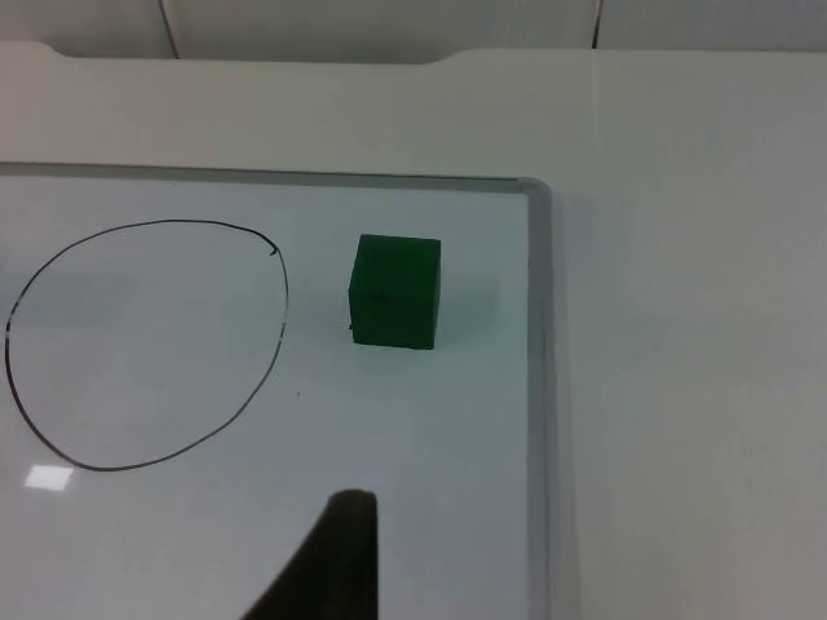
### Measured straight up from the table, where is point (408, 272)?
Roughly 55 mm.

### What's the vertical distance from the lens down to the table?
Roughly 375 mm.

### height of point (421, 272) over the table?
Roughly 55 mm.

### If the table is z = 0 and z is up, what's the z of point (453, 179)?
Roughly 0 mm.

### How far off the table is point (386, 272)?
Roughly 55 mm.

